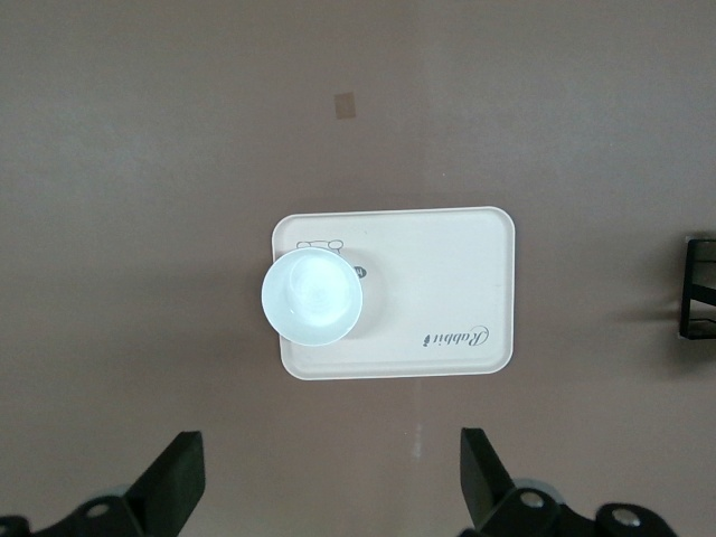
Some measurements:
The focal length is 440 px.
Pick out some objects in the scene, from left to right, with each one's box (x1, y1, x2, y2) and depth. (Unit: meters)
1. white bowl: [262, 247, 362, 346], 0.553 m
2. white rectangular tray: [272, 207, 515, 379], 0.563 m
3. black plastic frame: [679, 238, 716, 340], 0.543 m

